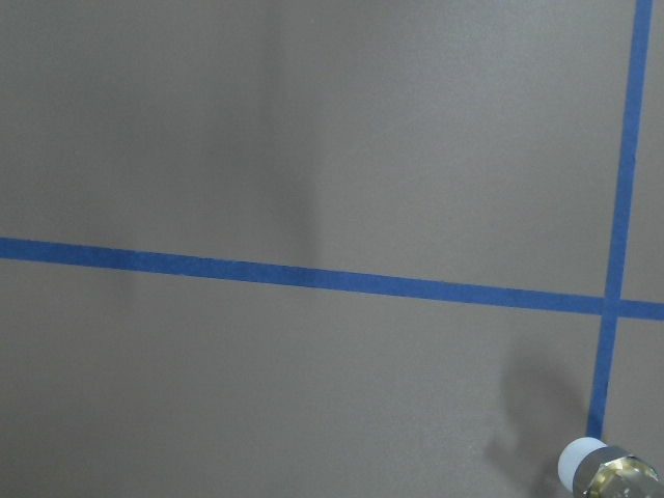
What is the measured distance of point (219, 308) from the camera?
0.259 meters

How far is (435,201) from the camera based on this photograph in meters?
0.271

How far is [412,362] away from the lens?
10.75 inches

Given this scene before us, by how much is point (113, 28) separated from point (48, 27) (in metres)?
0.031

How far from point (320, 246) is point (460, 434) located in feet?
0.421

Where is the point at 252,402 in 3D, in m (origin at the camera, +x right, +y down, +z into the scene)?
(-0.063, 0.079, 0.263)

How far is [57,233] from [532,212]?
0.804ft

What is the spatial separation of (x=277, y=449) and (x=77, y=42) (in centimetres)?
22.8

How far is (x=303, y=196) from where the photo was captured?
26.2 cm

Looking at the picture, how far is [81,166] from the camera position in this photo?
24.9 centimetres

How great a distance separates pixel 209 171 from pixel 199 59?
56mm

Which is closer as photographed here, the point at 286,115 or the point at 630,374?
the point at 286,115

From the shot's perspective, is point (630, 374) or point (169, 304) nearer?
point (169, 304)

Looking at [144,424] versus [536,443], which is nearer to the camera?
[144,424]

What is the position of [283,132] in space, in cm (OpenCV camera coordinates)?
(-4.6, -6.0, 25.9)

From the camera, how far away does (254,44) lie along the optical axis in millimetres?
256

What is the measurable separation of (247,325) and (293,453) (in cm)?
7.3

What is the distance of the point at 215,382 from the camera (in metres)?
0.261

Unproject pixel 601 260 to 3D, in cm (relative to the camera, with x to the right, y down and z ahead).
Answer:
(12.7, 0.6, 28.4)

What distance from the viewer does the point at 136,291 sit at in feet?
0.834

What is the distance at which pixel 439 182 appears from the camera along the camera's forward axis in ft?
0.887
